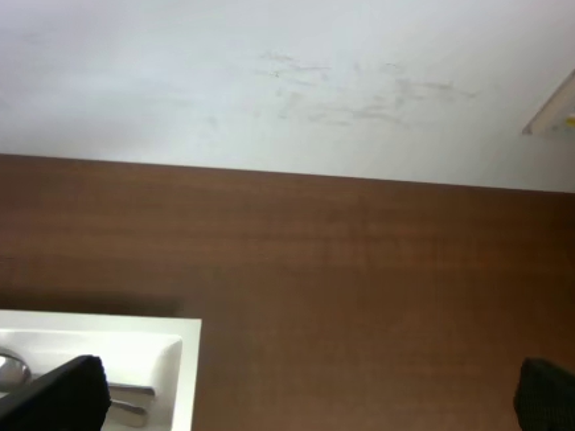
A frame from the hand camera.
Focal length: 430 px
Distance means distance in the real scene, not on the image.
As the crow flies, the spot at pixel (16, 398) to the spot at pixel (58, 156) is 24.2 inches.
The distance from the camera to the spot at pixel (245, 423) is 18.4 inches.
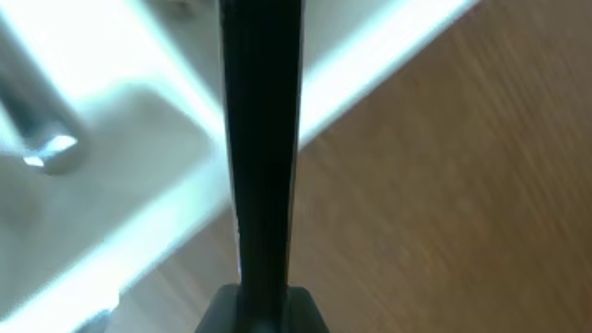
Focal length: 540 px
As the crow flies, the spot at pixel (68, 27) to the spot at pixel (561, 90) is 9.8 inches.
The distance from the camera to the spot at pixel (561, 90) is 11.6 inches.
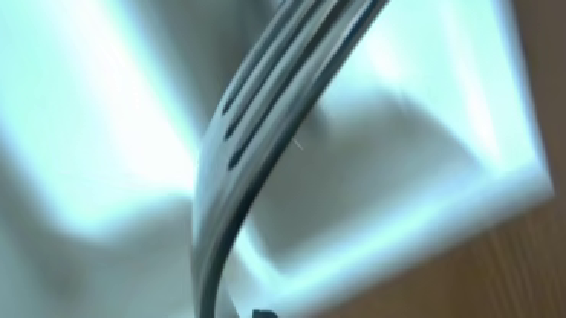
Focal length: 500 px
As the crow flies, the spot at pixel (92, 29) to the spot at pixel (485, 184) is 6.5 inches.
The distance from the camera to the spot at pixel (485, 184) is 8.0 inches.
